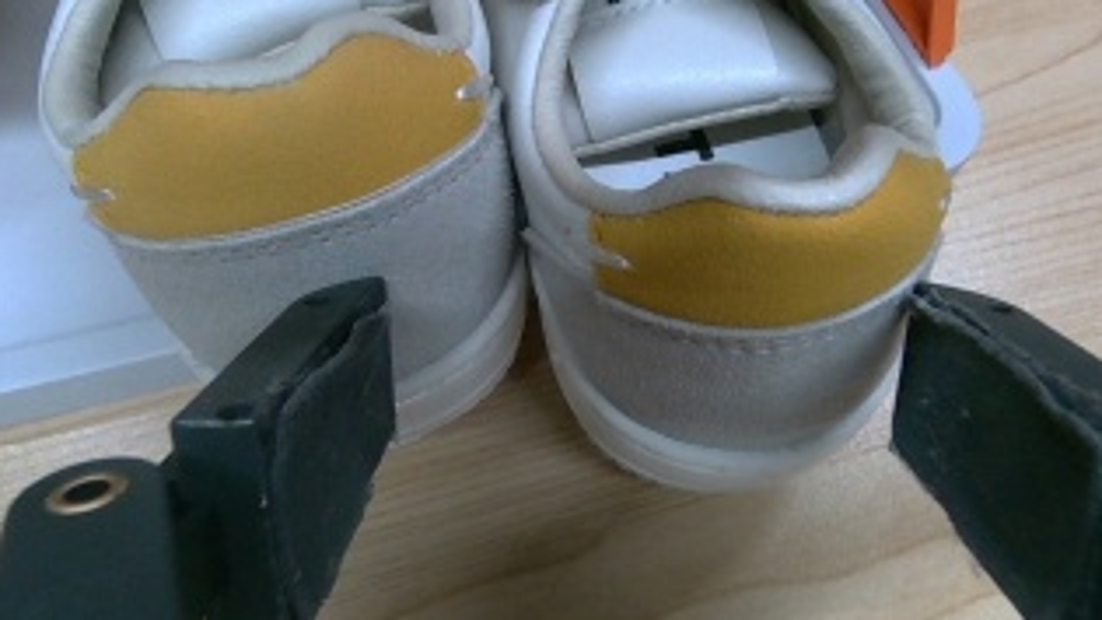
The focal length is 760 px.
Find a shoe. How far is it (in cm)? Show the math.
Location: (267, 96)
Edges: (57, 150), (505, 150)
Span in the image = 505 - 57 = 448 px
Real span ≈ 4.7 cm
Distance = focal length * real span / span in the image = 760 * 4.7 / 448 = 8.0 cm
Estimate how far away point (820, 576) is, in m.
0.139
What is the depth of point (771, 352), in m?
0.088
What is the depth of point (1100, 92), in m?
0.201
